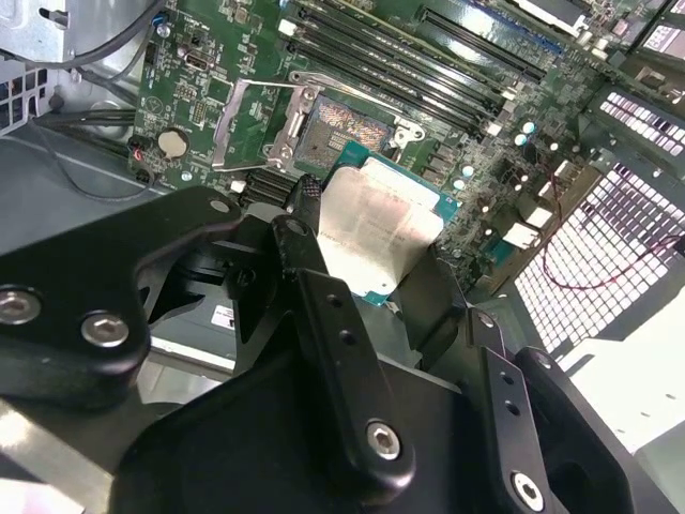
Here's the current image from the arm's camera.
Input: What's the camera depth reading for the spot at pixel (93, 136)?
Output: 0.325 metres
Input: How far is the spot at pixel (66, 337) to the spot at pixel (288, 386)?
Output: 0.034 metres
Input: For this image, determine the depth of the spot at pixel (288, 386).
Output: 0.073 metres
Input: So is the spot at pixel (559, 242) further from the camera than 0.2 metres, would you say? Answer yes or no.
Output: yes
Input: Tell me how far into the scene the spot at pixel (675, 233) sits, measured from the camera.
Output: 0.219 metres
